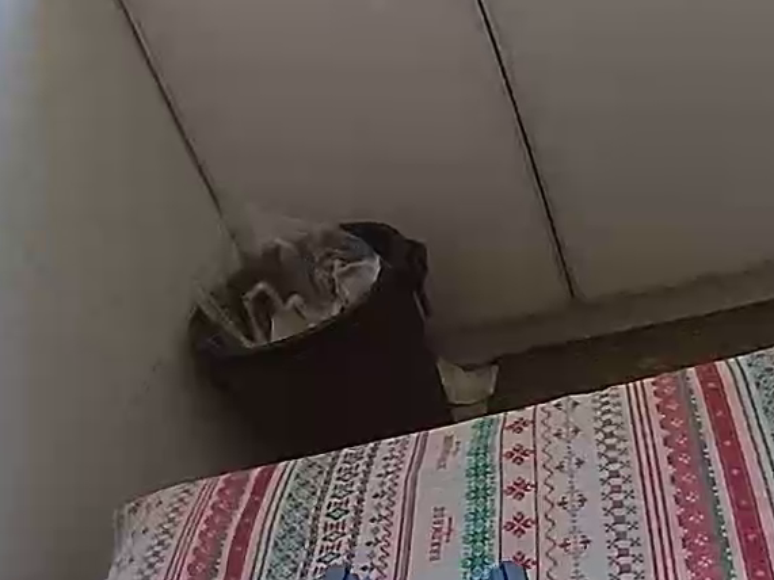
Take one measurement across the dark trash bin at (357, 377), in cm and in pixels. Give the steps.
Real size ≈ 24.6 cm
Edge pixels: (200, 367), (424, 317)
Size in pixels = √((424 - 200)² + (367 - 317)²) = 230 px
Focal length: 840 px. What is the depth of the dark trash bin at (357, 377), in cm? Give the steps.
Depth = focal length · real size / size in pixels = 840 · 24.6 / 230 = 89.8 cm
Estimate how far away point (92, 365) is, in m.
0.749
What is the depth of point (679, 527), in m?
0.429
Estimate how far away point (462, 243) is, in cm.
102.6
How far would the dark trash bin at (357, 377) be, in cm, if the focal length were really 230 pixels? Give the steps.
Depth = focal length · real size / size in pixels = 230 · 24.6 / 230 = 24.6 cm
